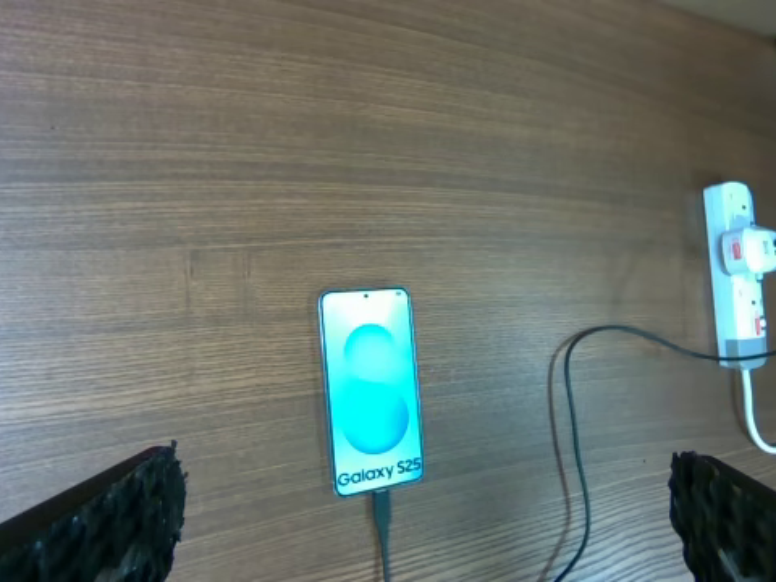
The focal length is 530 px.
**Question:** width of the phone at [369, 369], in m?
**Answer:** roughly 0.069 m

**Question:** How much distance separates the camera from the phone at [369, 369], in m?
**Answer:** Roughly 0.384 m.

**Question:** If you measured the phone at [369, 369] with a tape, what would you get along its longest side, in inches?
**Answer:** Roughly 5.6 in at its longest.

